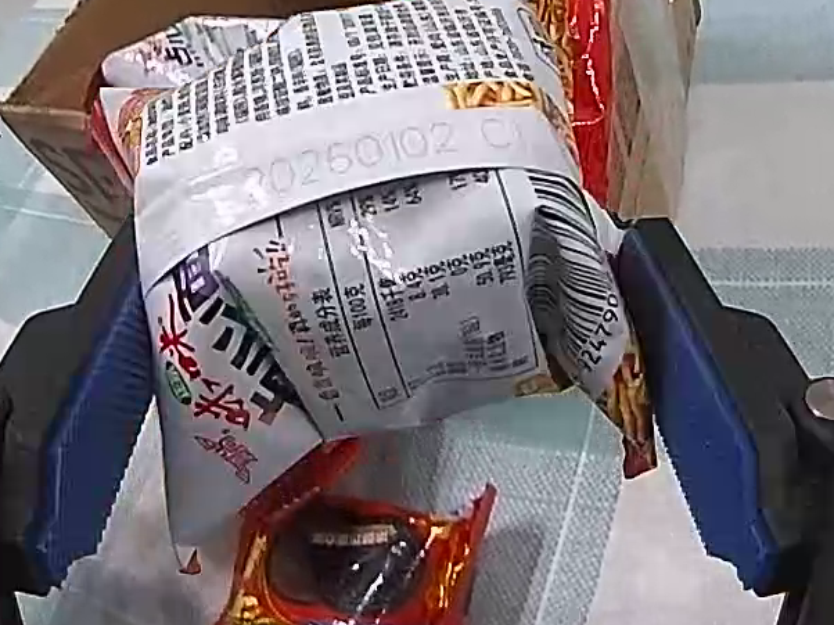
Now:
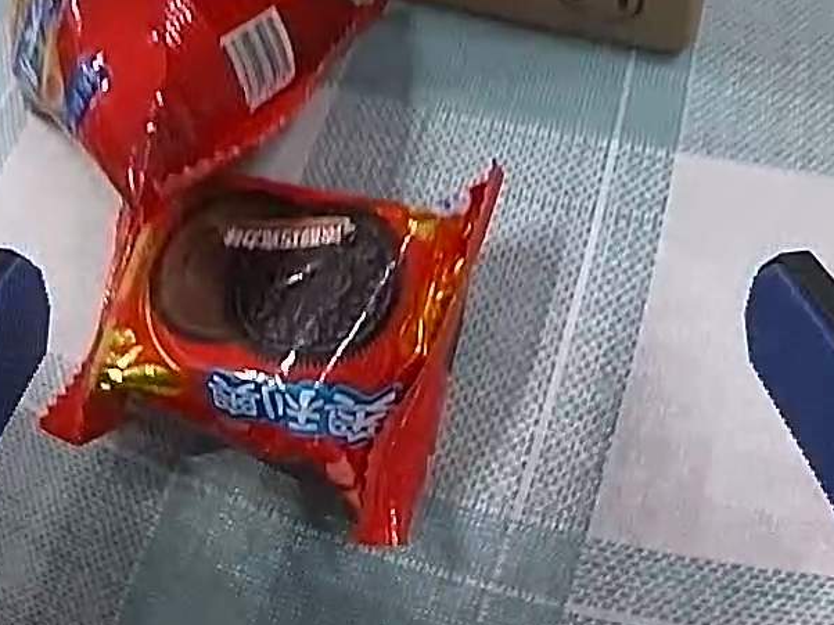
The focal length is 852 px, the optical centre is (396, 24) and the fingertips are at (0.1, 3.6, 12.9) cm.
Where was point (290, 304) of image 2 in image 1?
[356, 580]
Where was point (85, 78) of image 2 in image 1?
[211, 443]
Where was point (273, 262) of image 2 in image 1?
[344, 554]
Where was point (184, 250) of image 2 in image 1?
[286, 548]
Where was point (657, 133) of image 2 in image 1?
[613, 447]
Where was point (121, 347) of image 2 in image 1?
[248, 607]
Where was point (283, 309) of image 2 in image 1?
[351, 583]
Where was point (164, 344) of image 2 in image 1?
[275, 605]
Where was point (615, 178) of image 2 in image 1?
[583, 480]
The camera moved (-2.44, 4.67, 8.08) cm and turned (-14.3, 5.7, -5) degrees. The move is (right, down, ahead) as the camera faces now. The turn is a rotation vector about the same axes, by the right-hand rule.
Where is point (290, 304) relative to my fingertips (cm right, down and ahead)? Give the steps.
Same point in image 1: (356, 580)
Lens distortion: too large to triangulate
Depth ~ 14.1 cm
Right of the camera ~ -1.8 cm
Down from the camera ~ 4.8 cm
Offset = (right, down, depth) - fingertips = (-1.8, 4.8, 14.1) - (0.1, 3.6, 12.9) = (-1.9, 1.2, 1.2) cm
Between the fingers? maybe
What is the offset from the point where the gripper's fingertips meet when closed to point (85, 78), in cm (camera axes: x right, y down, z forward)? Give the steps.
Same point in image 1: (211, 443)
Lens distortion: too large to triangulate
Depth ~ 14.9 cm
Right of the camera ~ -5.7 cm
Down from the camera ~ 1.0 cm
Offset = (right, down, depth) - fingertips = (-5.7, 1.0, 14.9) - (0.1, 3.6, 12.9) = (-5.8, -2.6, 2.0) cm
Between the fingers? no
